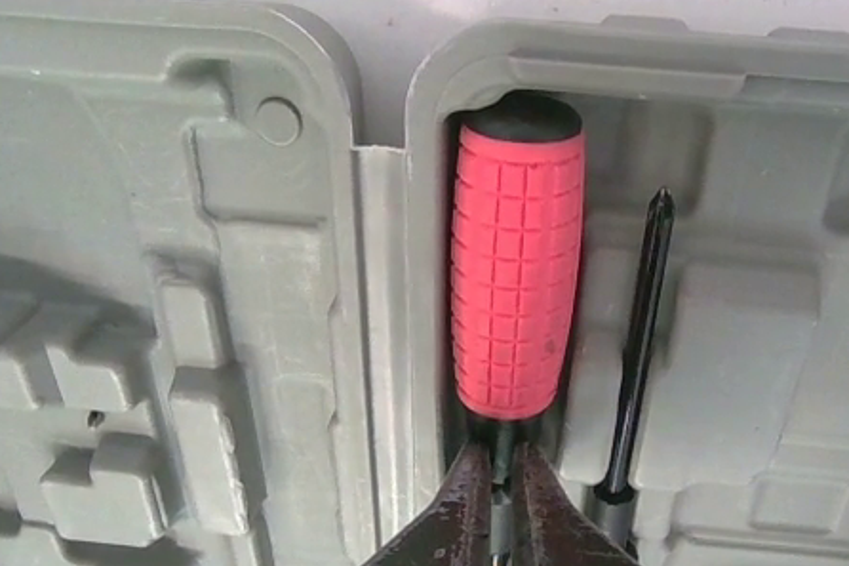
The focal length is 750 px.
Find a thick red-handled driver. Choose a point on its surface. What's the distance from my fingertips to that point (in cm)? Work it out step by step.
Where the fingertips would meet: at (501, 455), depth ≈ 14.9 cm
Thick red-handled driver: at (518, 191), depth ≈ 11.9 cm
Ahead = object depth - fingertip depth = 11.9 - 14.9 = -3.0 cm
Right of the fingertips ≈ 0.3 cm
Down from the fingertips ≈ -4.6 cm
Straight-line distance = √(ahead² + right² + down²) = √((-3.0)² + 0.3² + (-4.6)²) = 5.5 cm
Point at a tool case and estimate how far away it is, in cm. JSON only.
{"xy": [172, 303], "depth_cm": 14.6}
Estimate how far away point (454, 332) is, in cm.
13.8
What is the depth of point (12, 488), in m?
0.181
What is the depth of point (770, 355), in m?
0.137
